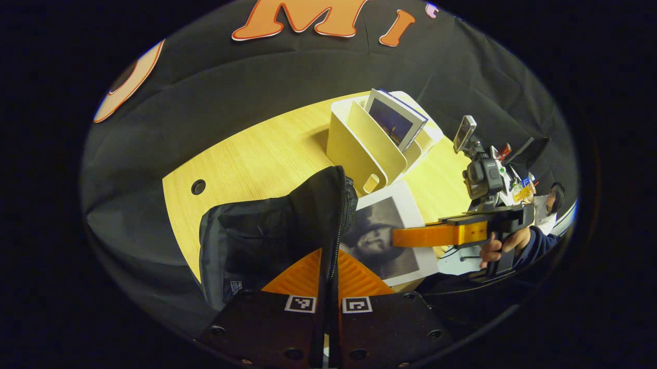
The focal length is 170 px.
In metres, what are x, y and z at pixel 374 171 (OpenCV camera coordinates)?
(0.106, -0.033, 0.367)

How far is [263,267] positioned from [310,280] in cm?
25.9

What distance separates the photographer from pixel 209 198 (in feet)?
1.312

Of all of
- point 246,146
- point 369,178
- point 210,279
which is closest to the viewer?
point 210,279

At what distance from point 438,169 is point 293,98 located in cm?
65.6

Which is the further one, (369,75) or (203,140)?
(369,75)

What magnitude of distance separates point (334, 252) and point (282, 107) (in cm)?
61.6

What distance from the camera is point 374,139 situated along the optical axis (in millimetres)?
430

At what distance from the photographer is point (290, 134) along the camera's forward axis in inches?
21.86

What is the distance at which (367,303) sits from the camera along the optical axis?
2.32 inches

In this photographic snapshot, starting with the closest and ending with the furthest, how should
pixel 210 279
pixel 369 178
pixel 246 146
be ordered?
1. pixel 210 279
2. pixel 369 178
3. pixel 246 146

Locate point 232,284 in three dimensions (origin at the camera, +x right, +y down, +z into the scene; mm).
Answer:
(-195, 230, 235)

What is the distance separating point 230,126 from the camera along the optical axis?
470mm

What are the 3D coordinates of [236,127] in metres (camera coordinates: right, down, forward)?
(-0.327, -0.232, 0.496)

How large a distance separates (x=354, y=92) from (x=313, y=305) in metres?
0.877

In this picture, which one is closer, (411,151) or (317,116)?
(411,151)

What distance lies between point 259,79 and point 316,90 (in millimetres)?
263

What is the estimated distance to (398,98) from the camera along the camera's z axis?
1.597 ft

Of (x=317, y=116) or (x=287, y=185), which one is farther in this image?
(x=317, y=116)

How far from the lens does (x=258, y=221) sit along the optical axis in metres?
0.337

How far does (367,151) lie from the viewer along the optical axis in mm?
353

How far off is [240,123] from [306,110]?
0.284m

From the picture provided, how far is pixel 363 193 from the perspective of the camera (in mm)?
461
